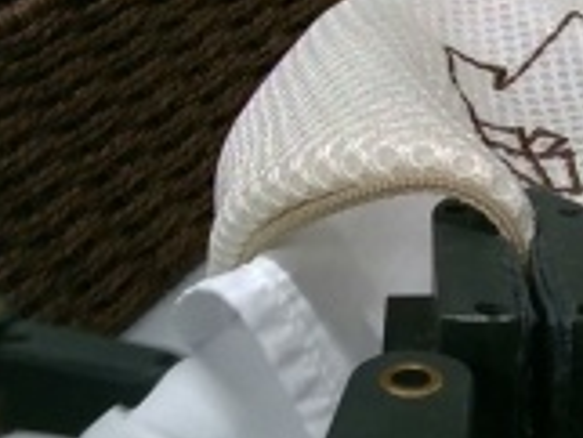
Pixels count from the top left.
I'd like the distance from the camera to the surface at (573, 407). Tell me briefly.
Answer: Depth: 3 inches.
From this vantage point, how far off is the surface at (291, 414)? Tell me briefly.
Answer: 4 inches.
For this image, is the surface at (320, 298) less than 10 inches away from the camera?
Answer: Yep.
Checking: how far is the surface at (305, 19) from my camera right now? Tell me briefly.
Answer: It's 13 inches away.
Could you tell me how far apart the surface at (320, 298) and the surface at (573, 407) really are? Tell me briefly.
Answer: Around 2 inches.
